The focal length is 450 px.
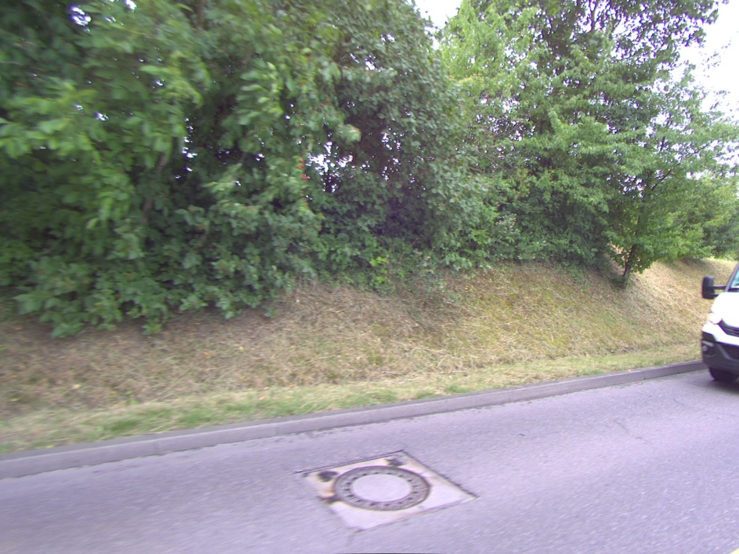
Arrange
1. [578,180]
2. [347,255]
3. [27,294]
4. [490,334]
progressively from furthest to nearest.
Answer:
[578,180]
[490,334]
[347,255]
[27,294]

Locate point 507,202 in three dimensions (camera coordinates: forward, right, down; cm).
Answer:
(1021, 314, -162)

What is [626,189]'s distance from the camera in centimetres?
1175

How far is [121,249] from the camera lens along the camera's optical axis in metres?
5.04

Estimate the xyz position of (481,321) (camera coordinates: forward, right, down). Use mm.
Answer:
(8369, 2100, 791)

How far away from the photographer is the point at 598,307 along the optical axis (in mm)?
10344

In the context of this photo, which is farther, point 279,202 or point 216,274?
point 279,202

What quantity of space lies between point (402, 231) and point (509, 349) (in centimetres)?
325

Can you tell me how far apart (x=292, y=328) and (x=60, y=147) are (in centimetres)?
361

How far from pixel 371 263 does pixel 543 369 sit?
3.28 m

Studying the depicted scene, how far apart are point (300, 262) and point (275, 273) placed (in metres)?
0.71

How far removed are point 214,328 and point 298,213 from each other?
2.07 meters

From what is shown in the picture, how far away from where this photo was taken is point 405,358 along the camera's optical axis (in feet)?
22.7

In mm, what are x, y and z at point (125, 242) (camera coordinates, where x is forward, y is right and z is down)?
(5045, -2626, -356)

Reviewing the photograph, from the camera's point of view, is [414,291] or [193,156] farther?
[414,291]

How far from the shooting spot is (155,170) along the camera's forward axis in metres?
6.01

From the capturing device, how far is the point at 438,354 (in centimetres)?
723

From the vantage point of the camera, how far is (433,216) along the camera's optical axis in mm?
7911

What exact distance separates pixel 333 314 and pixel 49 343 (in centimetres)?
358

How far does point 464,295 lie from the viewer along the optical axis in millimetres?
8910

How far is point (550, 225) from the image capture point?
448 inches

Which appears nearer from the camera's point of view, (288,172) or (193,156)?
(288,172)

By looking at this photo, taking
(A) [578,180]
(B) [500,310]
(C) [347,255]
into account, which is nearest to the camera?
(C) [347,255]
